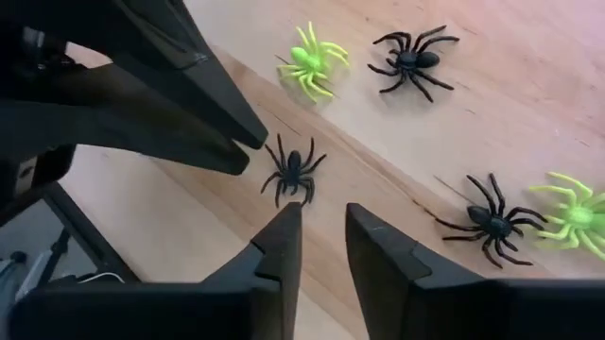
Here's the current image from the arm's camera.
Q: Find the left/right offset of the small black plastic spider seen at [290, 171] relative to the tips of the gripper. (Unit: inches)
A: left: 0.6 in
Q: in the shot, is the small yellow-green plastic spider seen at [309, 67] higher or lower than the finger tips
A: higher
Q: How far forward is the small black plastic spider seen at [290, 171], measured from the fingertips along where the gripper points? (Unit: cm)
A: 3.7 cm
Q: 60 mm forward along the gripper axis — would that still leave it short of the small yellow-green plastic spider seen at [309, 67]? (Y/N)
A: N
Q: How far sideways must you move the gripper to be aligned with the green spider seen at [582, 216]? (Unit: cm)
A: right: 8.0 cm
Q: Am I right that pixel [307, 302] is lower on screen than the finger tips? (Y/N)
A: Y
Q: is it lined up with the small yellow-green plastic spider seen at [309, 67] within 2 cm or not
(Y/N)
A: N
